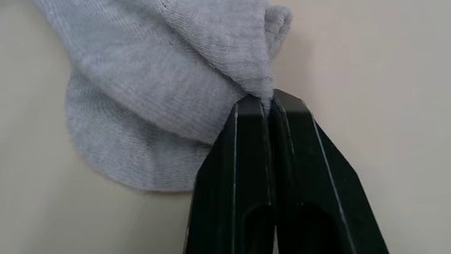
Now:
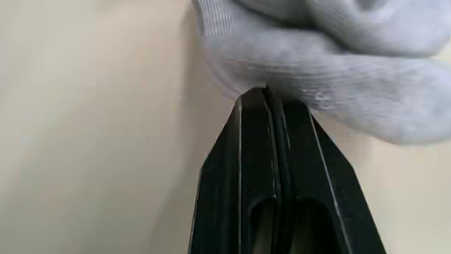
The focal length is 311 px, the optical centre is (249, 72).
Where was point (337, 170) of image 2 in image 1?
on the gripper
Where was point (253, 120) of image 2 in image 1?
on the gripper
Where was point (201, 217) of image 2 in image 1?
on the gripper
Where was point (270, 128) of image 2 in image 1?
on the gripper
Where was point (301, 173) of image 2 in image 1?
on the gripper
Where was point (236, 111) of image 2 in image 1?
on the gripper
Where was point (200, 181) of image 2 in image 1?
on the gripper
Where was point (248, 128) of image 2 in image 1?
on the gripper
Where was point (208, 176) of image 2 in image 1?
on the gripper
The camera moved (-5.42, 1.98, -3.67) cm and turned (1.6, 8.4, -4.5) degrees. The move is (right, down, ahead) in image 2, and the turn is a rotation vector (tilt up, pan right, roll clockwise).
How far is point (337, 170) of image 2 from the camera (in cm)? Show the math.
In image 1: it moves with the camera, so can't triangulate
Estimated depth ≈ 6.2 cm
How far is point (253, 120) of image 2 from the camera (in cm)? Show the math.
In image 1: it moves with the camera, so can't triangulate
Estimated depth ≈ 7.1 cm
